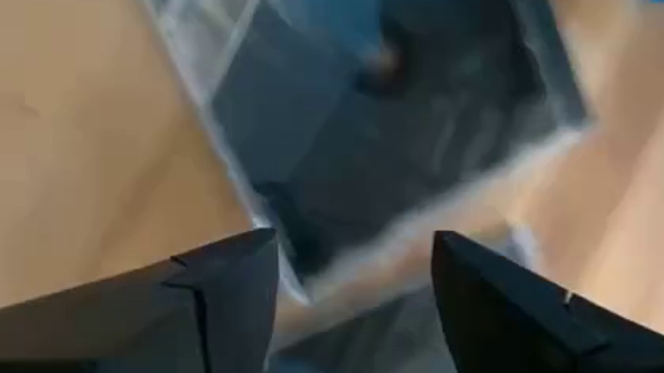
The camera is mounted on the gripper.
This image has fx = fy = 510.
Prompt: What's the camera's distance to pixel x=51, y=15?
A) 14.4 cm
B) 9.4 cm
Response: A

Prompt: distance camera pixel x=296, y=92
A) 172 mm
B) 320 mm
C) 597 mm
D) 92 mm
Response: A

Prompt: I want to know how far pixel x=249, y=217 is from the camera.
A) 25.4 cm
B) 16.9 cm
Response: B

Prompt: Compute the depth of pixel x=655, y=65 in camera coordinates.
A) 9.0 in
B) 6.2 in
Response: A

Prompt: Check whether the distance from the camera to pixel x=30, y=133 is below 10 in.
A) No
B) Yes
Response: B

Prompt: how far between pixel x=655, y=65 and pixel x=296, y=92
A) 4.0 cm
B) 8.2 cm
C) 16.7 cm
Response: C

